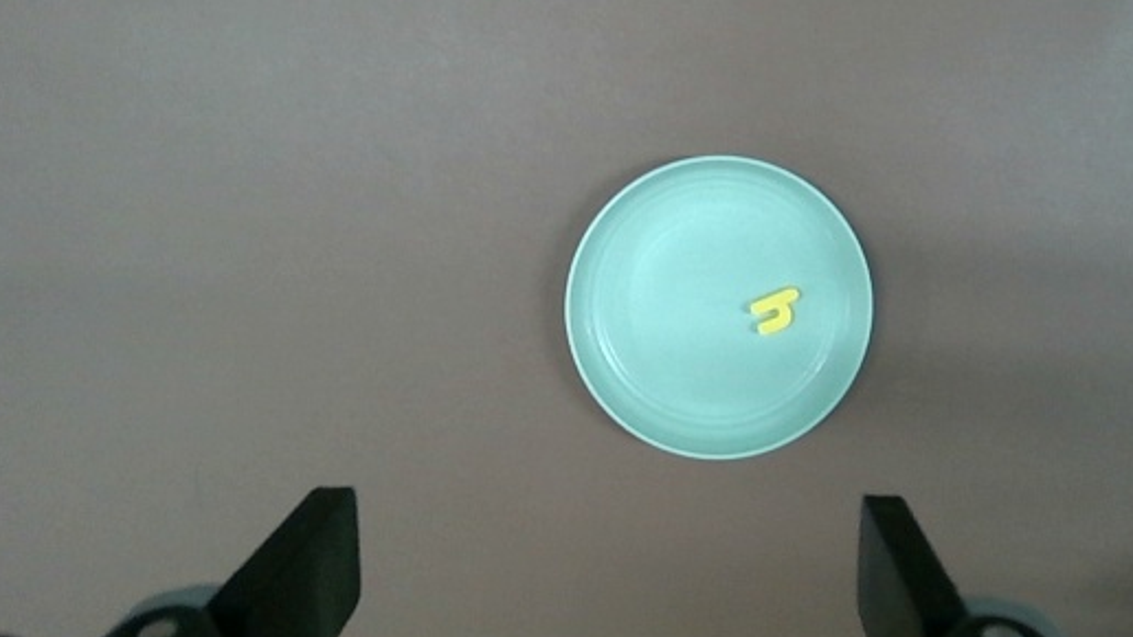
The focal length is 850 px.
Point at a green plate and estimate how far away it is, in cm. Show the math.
Pixel: (719, 291)
Opposite edges: (565, 307), (870, 307)
Span in pixels = 870 - 565 = 305 px
Actual span: about 20.0 cm
Distance from the camera = focal length * actual span / span in pixels = 850 * 20.0 / 305 = 55.7 cm
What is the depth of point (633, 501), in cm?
58.7
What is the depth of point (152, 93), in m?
0.561
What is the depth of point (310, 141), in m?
0.566
